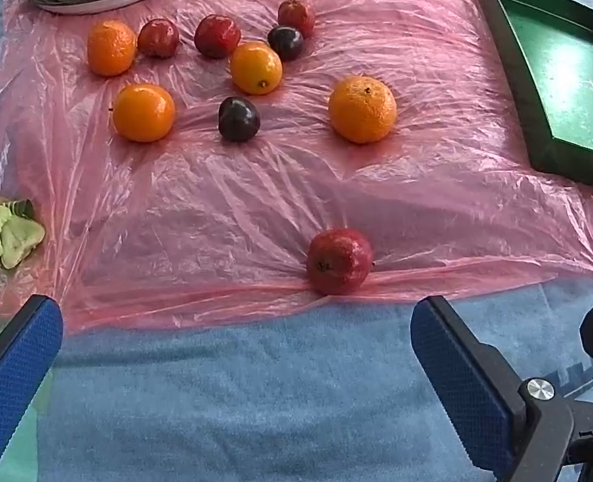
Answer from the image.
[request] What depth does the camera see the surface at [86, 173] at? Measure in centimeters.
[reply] Around 23 centimeters
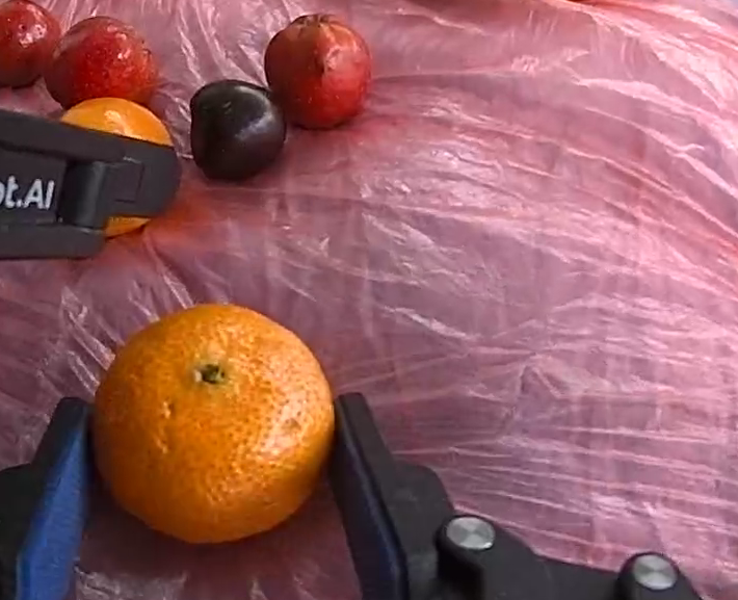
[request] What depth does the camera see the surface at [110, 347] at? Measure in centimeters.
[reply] Around 13 centimeters
